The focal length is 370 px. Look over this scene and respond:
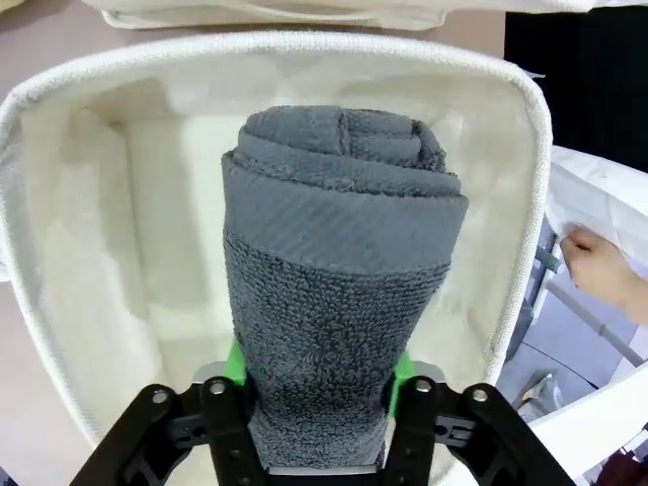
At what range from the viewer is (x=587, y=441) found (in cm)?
66.6

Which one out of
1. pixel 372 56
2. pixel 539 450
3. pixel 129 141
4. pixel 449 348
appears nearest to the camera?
pixel 539 450

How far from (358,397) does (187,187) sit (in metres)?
0.165

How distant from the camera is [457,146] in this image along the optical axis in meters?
0.205

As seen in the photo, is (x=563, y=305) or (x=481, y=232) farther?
(x=563, y=305)

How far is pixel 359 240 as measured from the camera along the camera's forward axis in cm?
8.8

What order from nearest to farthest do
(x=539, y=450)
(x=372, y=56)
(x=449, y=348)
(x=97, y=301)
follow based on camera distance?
(x=539, y=450) < (x=372, y=56) < (x=97, y=301) < (x=449, y=348)

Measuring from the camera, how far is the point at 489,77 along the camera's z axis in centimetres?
12.4

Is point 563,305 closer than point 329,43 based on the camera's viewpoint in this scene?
No

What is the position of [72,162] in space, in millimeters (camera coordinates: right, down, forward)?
(-121, -42, 142)

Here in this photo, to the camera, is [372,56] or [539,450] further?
[372,56]

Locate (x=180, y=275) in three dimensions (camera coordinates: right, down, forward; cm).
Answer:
(-10.0, 1.8, 23.9)

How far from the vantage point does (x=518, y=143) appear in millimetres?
148

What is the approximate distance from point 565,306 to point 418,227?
1.944 meters

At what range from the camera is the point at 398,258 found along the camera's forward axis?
93 mm

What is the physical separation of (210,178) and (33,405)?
302 millimetres

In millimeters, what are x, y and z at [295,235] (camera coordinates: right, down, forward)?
(-8, -4, 89)

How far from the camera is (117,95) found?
130 mm

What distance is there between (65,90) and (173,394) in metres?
0.109

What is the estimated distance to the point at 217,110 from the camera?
0.635 feet

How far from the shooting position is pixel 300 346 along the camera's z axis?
0.341ft

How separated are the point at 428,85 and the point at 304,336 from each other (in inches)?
5.14

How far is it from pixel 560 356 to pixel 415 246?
88.29 inches
